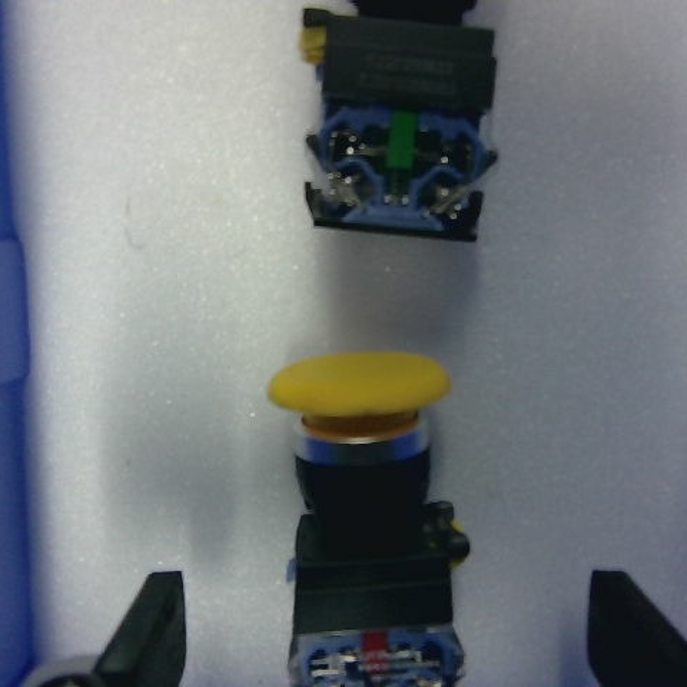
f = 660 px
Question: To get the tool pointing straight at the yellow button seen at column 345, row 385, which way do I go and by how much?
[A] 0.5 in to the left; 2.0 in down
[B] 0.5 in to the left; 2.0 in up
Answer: [B]

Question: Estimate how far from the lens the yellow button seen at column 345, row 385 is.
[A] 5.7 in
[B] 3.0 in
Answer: [A]

